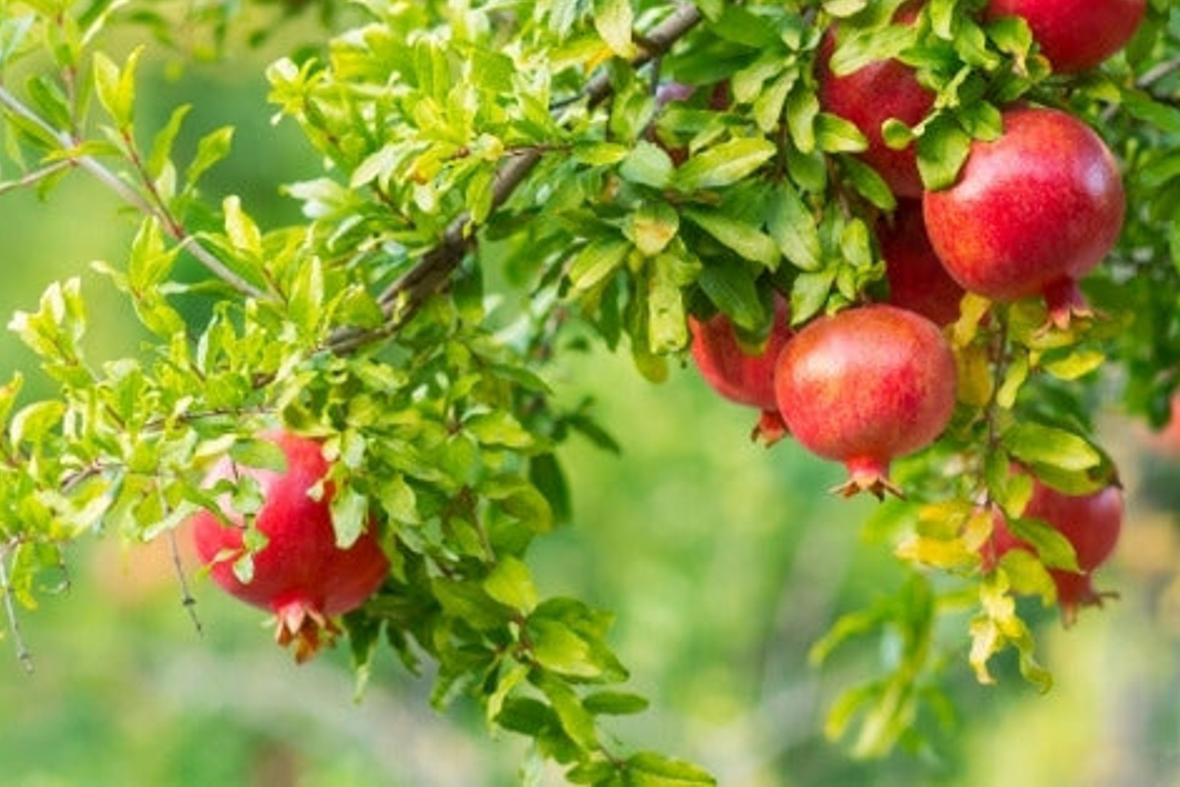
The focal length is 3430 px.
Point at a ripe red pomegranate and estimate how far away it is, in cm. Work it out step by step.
Location: (291, 550)
Edges: (254, 467), (331, 637)
Apparent size = √((331 - 254)² + (637 - 467)²) = 187 px
True size ≈ 8.5 cm
Depth = focal length × true size / apparent size = 3430 × 8.5 / 187 = 155.9 cm
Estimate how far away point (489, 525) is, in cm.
160.0
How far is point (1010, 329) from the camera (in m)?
1.577
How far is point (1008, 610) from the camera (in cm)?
157.3
